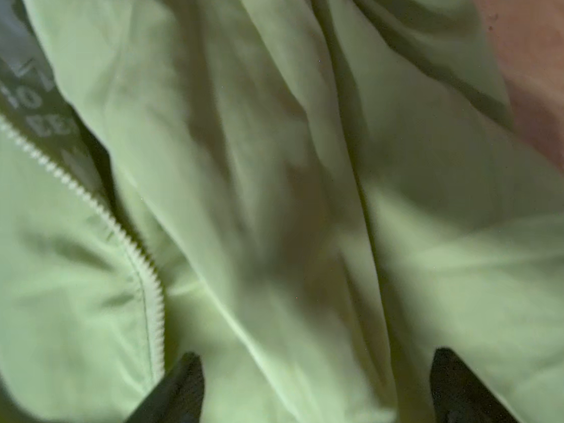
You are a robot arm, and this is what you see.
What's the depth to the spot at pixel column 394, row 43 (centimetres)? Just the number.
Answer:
15.6
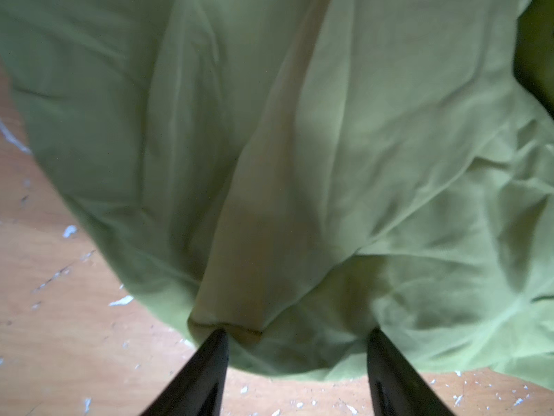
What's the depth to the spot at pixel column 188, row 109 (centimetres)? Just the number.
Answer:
10.2
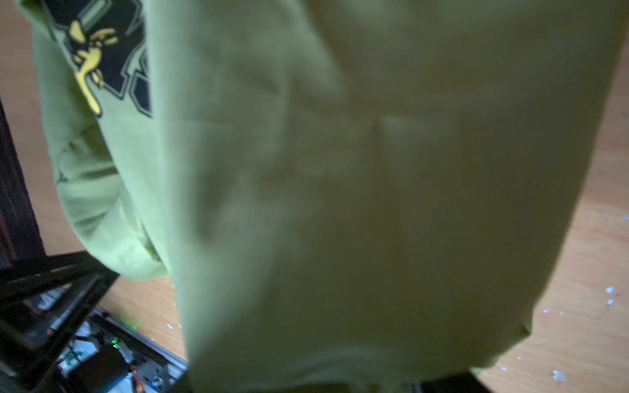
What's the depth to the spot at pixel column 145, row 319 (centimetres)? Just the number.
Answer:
35.1
